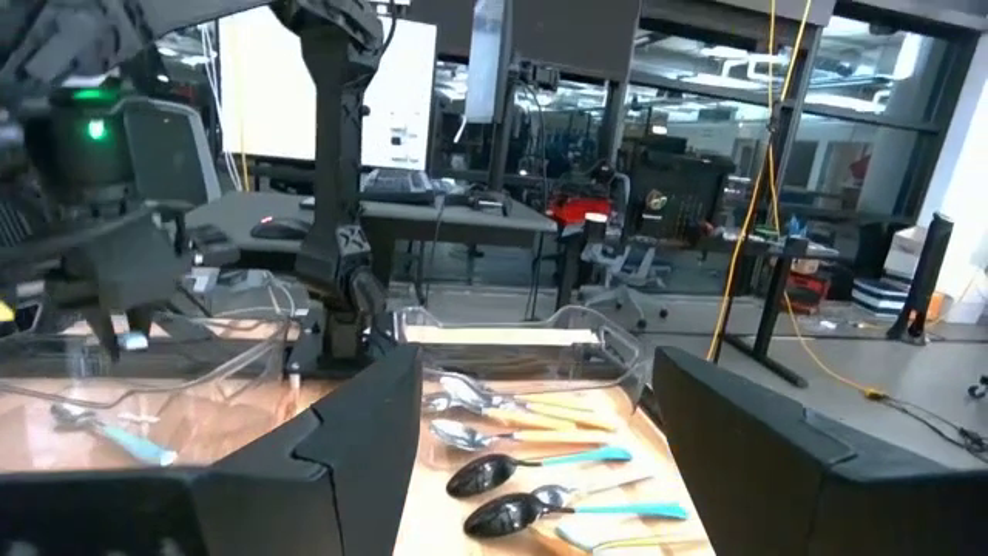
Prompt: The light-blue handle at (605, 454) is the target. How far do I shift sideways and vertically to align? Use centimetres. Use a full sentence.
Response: For the TCP to aim directly at the light-blue handle at (605, 454), the required in-plane correction is 9.2 cm to the right and 29.1 cm down.

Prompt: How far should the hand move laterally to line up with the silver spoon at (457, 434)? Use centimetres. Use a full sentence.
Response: The left-right offset of the silver spoon at (457, 434) with respect to the end effector is 5.6 cm to the left.

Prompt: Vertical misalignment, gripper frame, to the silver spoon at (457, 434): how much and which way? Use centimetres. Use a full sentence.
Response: In the tool frame, the up-or-down offset from the tool line to the silver spoon at (457, 434) is 26.3 cm down.

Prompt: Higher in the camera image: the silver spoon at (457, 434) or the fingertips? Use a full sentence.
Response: The fingertips are higher in the camera image.

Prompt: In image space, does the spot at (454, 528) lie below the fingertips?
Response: Yes.

